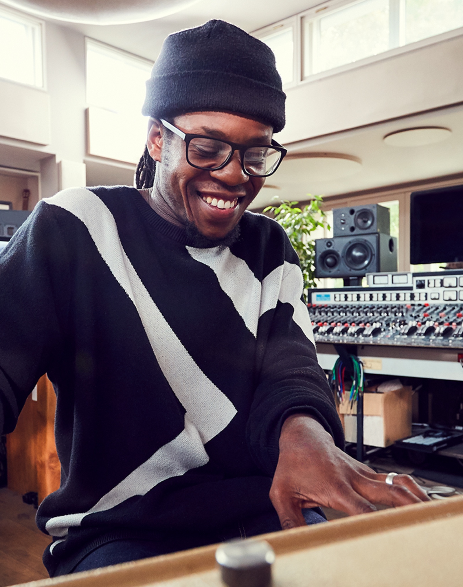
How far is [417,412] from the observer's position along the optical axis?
416 cm

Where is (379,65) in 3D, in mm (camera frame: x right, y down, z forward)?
(1683, -2595, 5715)

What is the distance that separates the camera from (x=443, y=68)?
522cm

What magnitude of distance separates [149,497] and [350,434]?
9.21ft

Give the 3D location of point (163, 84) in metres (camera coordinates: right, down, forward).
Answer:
(-0.11, -0.35, 0.85)

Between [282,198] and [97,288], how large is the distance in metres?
7.76

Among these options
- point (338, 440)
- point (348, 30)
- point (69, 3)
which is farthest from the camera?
point (348, 30)

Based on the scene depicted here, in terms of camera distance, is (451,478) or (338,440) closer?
(338,440)

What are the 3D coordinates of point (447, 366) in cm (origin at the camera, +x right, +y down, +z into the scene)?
(118, 40, 275)

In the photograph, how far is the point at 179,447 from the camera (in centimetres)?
77

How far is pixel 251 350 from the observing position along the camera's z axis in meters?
0.88

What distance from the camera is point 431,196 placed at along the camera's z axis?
3.19m

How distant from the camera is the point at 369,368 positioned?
314 cm

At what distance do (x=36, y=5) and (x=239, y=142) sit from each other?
1.76 metres

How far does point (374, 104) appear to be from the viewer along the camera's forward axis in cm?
566

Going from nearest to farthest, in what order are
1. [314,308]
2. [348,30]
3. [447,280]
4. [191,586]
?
[191,586] → [447,280] → [314,308] → [348,30]

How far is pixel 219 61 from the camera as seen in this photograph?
81 centimetres

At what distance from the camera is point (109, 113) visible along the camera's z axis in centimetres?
722

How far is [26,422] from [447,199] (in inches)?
110

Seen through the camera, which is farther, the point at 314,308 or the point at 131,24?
the point at 131,24

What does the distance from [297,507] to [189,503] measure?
179 mm

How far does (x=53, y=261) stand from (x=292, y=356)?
0.42 metres

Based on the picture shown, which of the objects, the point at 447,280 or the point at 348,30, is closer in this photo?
the point at 447,280
